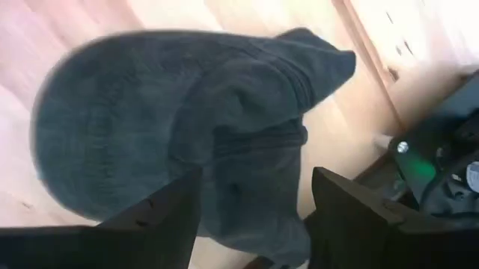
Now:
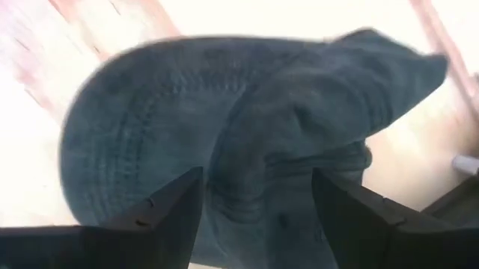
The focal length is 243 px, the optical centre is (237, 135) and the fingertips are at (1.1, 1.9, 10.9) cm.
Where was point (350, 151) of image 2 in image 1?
[289, 129]
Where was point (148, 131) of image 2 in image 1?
[115, 110]
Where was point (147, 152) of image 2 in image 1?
[115, 129]
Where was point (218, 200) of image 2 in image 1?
[175, 166]
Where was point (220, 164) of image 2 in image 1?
[176, 136]
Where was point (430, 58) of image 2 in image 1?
[342, 54]
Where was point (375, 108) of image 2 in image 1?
[301, 92]
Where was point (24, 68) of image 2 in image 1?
out of view
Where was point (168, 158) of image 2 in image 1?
[133, 133]
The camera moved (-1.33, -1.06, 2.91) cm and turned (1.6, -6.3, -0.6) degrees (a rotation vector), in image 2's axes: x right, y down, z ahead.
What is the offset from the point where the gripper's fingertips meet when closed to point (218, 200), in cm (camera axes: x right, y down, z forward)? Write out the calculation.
In image 1: (175, 166)
Lens distortion: small
With the camera's turn undone = (175, 166) rotated by (-1.6, 6.3, 0.6) degrees = (202, 172)
Parallax in y = 172 - 200 = -28 px
Pixels from centre = 172 - 135 = 37 px
Depth = (focal length * move down - pixels from centre * move ahead) / parallax = (243 * (-1.06) - 37 * 2.91) / (-28) = (-257.58 - 107.67) / (-28) = -365.25 / (-28) = 13.0 cm
Right of the camera = (x - centre x) * depth / focal length = (218 - 237) * 13.0 / 243 = -1.0 cm
Down from the camera = (y - centre y) * depth / focal length = (200 - 135) * 13.0 / 243 = 3.5 cm
Offset = (right, down, depth) - fingertips = (-1.0, 3.5, 13.0) - (1.1, 1.9, 10.9) = (-2.1, 1.6, 2.1) cm
Between the fingers? no
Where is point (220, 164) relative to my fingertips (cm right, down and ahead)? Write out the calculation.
In image 1: (176, 136)
Lens distortion: small
With the camera's turn undone = (176, 136) rotated by (-1.6, 6.3, 0.6) degrees = (204, 142)
Parallax in y = 142 - 164 = -22 px
Pixels from centre = 142 - 135 = 7 px
Depth = (focal length * move down - pixels from centre * move ahead) / parallax = (243 * (-1.06) - 7 * 2.91) / (-22) = (-257.58 - 20.37) / (-22) = -277.95 / (-22) = 12.6 cm
Right of the camera = (x - centre x) * depth / focal length = (220 - 237) * 12.6 / 243 = -0.9 cm
Down from the camera = (y - centre y) * depth / focal length = (164 - 135) * 12.6 / 243 = 1.5 cm
Offset = (right, down, depth) - fingertips = (-0.9, 1.5, 12.6) - (1.1, 1.9, 10.9) = (-2.0, -0.4, 1.7) cm
Between the fingers? no
